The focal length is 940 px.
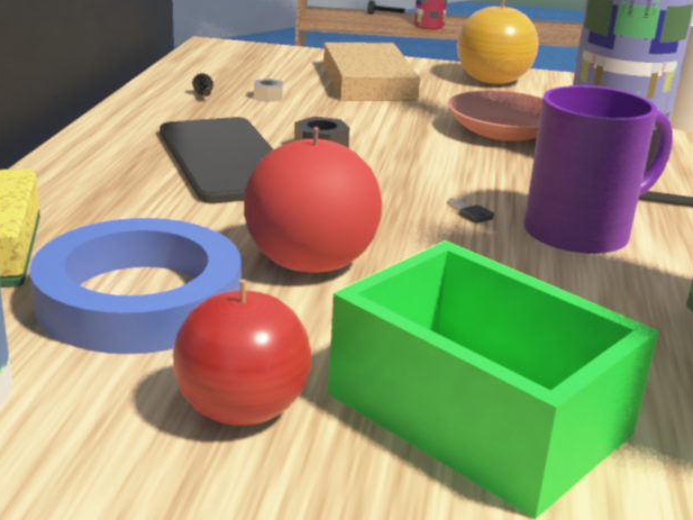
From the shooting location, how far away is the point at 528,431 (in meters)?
0.364

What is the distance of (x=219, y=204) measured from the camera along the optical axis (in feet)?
2.076

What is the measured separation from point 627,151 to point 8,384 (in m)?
0.373

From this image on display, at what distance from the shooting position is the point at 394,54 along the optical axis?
919 mm

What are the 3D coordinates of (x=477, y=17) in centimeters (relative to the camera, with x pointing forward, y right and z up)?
(89.8, 12.6, 23.2)

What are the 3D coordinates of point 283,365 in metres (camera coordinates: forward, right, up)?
(0.394, -0.026, -0.044)

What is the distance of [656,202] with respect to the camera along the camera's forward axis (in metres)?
0.677

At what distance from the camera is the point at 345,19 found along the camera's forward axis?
8.371 feet

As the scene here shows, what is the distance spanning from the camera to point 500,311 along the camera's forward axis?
0.453m

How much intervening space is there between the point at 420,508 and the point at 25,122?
1.660 ft

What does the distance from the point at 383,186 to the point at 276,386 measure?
0.306 meters

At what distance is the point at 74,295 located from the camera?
466mm

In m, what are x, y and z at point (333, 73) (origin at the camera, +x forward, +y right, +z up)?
(0.895, -0.013, 0.178)

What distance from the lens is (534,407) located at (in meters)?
0.358

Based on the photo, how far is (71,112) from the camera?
0.819 meters
